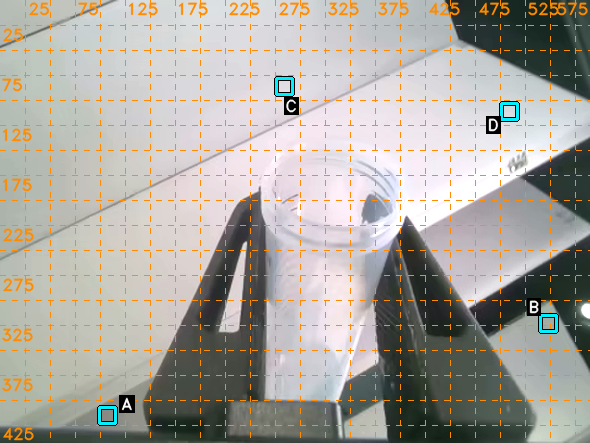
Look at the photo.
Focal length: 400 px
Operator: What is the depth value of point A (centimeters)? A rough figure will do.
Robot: about 81 cm
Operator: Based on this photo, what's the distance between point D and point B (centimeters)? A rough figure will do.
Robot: about 74 cm
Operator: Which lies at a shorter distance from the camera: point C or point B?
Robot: point C
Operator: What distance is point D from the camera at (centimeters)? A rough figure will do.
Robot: about 85 cm
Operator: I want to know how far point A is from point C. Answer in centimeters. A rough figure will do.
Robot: about 83 cm
